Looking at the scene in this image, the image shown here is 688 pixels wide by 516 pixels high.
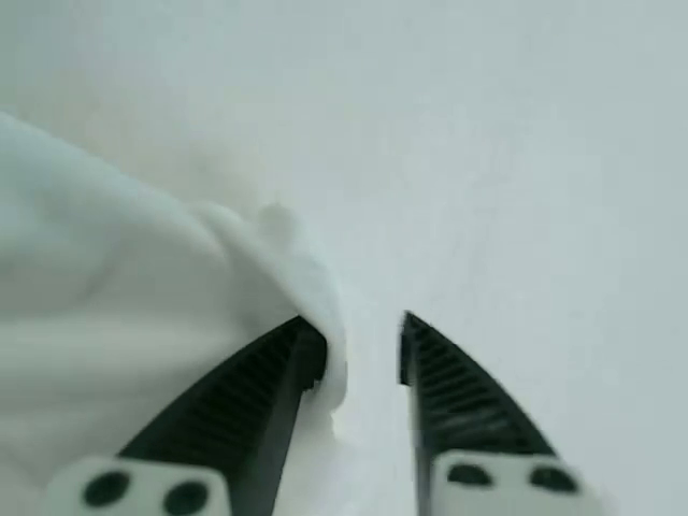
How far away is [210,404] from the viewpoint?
0.303 ft

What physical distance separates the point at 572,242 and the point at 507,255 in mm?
33

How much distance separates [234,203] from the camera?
194 mm

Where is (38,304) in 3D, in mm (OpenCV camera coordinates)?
(-89, 13, 137)

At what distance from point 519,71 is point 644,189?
0.271 feet

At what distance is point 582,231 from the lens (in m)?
0.225

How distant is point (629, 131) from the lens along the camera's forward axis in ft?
0.760

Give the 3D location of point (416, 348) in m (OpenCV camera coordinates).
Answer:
(0.014, 0.021, 0.113)

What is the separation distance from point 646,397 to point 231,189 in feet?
0.690

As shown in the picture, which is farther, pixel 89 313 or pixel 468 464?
pixel 89 313

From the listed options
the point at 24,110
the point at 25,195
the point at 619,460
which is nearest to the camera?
the point at 25,195

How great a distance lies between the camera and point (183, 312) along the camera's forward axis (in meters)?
0.146

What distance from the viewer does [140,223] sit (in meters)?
0.140

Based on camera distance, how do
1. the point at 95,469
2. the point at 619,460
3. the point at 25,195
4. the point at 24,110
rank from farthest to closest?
the point at 619,460 → the point at 24,110 → the point at 25,195 → the point at 95,469

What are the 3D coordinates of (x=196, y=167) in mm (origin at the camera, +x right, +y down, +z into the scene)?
(-63, -36, 192)

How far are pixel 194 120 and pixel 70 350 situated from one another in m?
0.099

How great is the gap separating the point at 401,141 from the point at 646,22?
14.2 centimetres

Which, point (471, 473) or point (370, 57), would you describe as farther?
point (370, 57)

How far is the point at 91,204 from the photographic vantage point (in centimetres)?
13.8

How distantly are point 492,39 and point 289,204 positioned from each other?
0.392ft

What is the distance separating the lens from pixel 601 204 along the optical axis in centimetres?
22.7

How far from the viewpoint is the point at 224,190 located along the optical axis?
0.194 metres
